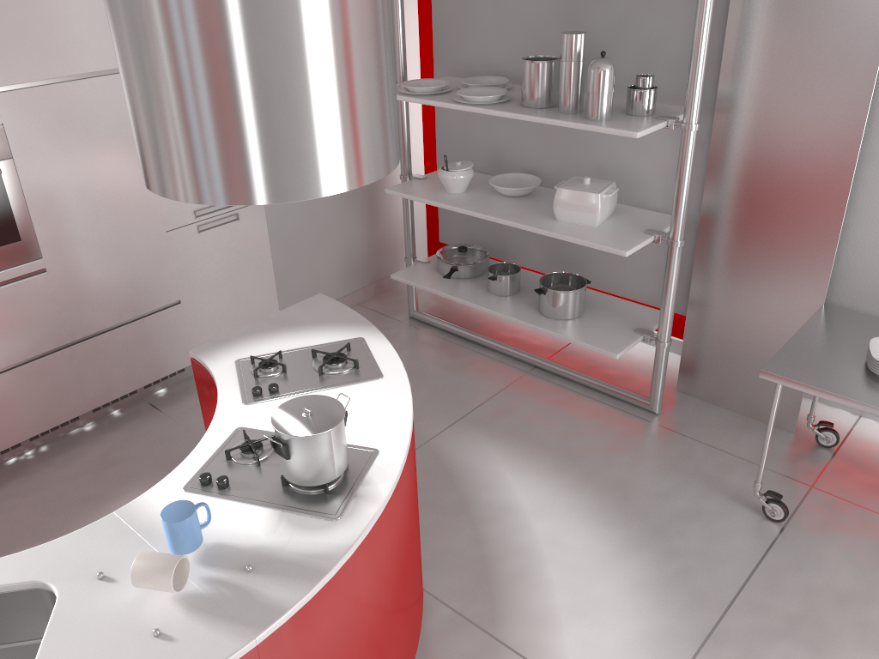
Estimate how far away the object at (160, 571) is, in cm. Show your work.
Opposite edges: (130, 571), (189, 571)
Actual size: about 13.1 cm
Size in the image = 189 - 130 = 59 px
Focal length: about 760 px
Distance = focal length * actual size / size in the image = 760 * 13.1 / 59 = 168.7 cm
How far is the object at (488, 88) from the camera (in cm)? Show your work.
Opposite edges: (457, 89), (511, 88)
Actual size: about 27.6 cm
Size in the image = sqrt((511 - 457)^2 + (89 - 88)^2) = 54 px
Distance = focal length * actual size / size in the image = 760 * 27.6 / 54 = 388.4 cm
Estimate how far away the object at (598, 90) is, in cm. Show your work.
Opposite edges: (602, 50), (596, 120)
Actual size: about 29.5 cm
Size in the image = sqrt((602 - 596)^2 + (120 - 50)^2) = 70 px
Distance = focal length * actual size / size in the image = 760 * 29.5 / 70 = 320.3 cm
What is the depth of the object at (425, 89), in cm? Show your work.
Opposite edges: (400, 88), (451, 88)
Actual size: about 25.9 cm
Size in the image = 451 - 400 = 51 px
Distance = focal length * actual size / size in the image = 760 * 25.9 / 51 = 386.0 cm
